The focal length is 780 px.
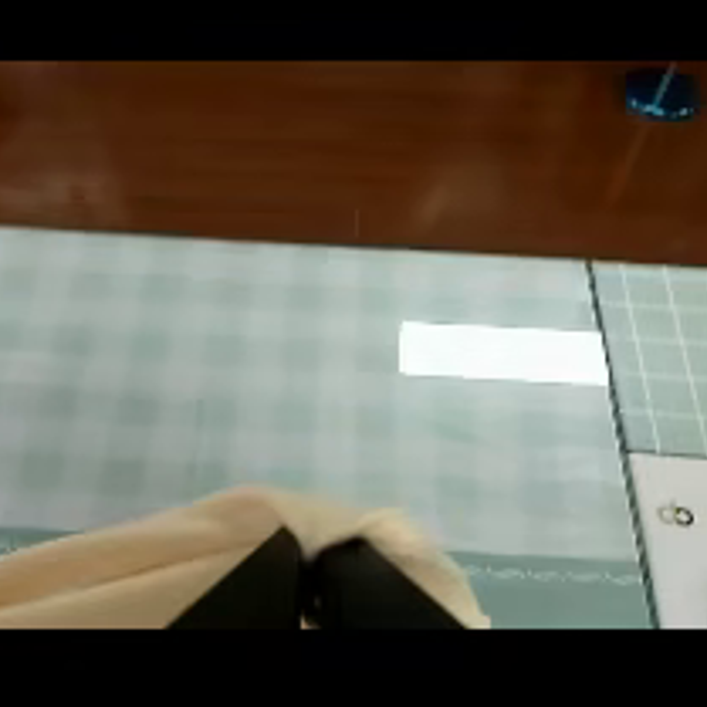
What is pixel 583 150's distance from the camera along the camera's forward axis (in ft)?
3.337

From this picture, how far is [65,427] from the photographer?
2.379 feet

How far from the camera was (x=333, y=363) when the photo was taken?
2.612ft

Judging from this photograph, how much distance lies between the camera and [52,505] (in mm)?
681

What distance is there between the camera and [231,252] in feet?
2.862

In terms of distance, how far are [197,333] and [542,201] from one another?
0.450 m

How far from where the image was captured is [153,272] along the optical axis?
84.5 cm

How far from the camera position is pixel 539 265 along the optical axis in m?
0.900

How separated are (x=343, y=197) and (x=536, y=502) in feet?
1.397

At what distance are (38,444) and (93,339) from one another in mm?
127

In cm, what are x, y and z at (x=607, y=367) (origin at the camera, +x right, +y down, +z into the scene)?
(26.3, 1.5, 82.5)

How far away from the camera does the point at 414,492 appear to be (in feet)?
2.364

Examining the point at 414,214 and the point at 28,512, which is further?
the point at 414,214

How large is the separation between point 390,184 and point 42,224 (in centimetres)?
41.1

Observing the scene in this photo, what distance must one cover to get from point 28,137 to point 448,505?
67.8cm

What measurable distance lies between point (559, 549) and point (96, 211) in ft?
2.031

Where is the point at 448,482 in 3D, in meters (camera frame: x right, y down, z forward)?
(0.089, 0.121, 0.730)

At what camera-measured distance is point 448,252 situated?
90.0cm

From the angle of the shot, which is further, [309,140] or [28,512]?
[309,140]

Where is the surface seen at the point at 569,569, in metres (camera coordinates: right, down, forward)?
(0.191, 0.191, 0.690)
